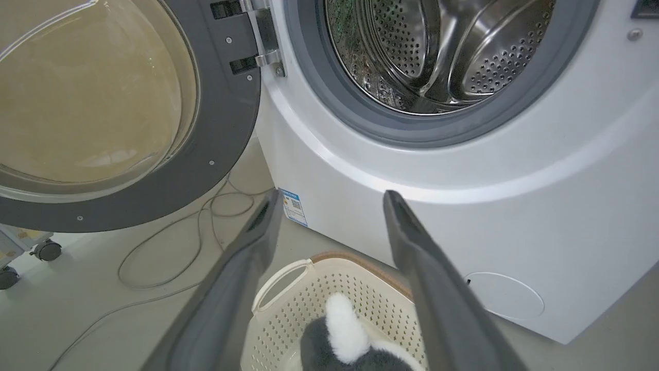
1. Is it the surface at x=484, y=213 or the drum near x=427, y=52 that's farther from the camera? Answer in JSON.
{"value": "drum near x=427, y=52"}
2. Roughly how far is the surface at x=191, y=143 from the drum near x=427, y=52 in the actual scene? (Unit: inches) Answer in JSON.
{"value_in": 23}
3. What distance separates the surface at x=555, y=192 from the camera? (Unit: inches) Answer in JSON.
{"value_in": 10}
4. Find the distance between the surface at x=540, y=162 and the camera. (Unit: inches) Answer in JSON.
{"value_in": 11}
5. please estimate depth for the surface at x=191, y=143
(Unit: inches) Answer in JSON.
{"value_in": 16}
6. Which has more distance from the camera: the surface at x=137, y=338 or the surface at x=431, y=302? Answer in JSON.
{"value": "surface at x=137, y=338"}
